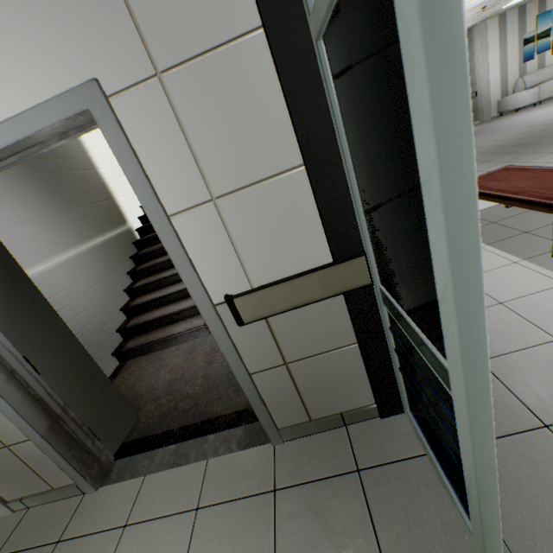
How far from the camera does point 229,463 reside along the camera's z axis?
6.14 feet

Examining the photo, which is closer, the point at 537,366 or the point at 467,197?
the point at 467,197

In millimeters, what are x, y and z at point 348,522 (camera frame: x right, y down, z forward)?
(357, 1216, 1368)

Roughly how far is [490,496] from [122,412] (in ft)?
8.60

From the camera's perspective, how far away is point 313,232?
1320 millimetres

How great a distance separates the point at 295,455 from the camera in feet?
5.77

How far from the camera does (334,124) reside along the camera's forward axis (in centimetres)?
109

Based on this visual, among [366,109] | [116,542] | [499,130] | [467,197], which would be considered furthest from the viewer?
[499,130]

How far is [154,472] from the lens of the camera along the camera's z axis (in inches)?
79.4

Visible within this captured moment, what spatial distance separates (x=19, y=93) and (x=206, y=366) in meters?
2.52

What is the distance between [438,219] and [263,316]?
1.02 meters

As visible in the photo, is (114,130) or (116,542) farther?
(116,542)

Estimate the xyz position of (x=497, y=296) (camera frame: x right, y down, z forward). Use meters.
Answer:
(1.89, 0.17, 2.37)

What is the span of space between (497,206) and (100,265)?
18.7 ft

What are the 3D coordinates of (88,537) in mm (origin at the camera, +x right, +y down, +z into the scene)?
(-1194, 1661, 1757)

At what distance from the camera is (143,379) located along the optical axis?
3.16 metres

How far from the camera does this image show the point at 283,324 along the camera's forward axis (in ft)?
5.00

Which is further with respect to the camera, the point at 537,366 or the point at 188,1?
the point at 537,366

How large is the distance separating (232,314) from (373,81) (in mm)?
1166

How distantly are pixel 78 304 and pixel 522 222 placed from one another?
17.9 ft

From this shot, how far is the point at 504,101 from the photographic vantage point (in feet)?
34.4

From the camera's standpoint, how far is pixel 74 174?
4.07 meters

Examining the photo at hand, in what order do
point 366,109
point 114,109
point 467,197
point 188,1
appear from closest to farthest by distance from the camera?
point 467,197 → point 366,109 → point 188,1 → point 114,109
